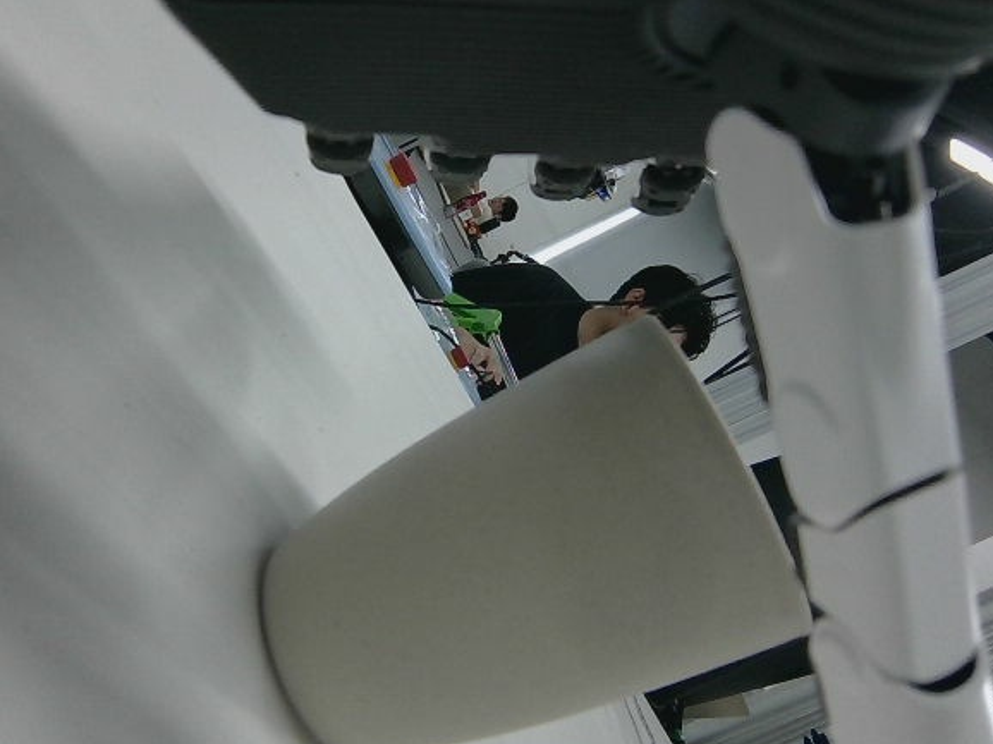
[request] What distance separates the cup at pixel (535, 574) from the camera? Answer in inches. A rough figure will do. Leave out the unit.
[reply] 6
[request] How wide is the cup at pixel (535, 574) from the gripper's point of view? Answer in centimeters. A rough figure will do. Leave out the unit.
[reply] 6
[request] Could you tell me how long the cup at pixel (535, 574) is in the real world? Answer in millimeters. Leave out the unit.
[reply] 106
